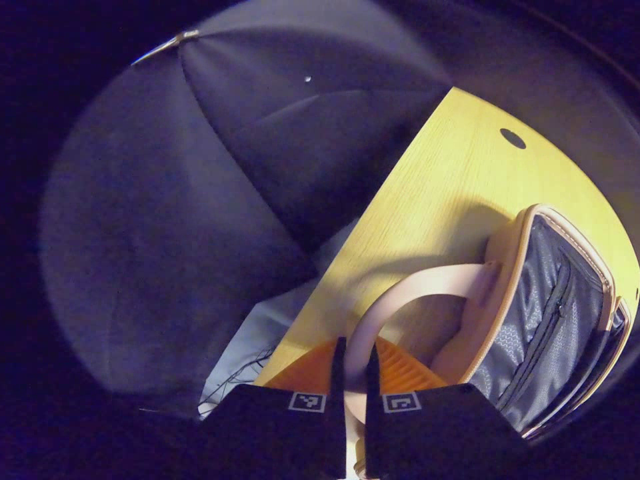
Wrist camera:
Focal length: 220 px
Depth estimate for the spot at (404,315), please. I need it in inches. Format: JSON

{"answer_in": 5.8}

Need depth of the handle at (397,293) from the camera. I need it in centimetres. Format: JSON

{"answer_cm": 11.3}

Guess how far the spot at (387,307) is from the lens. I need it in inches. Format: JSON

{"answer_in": 4.4}

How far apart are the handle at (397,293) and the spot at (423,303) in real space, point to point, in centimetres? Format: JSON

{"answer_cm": 5.5}

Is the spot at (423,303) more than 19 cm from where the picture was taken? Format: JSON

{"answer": false}

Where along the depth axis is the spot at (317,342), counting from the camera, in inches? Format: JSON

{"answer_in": 6.2}

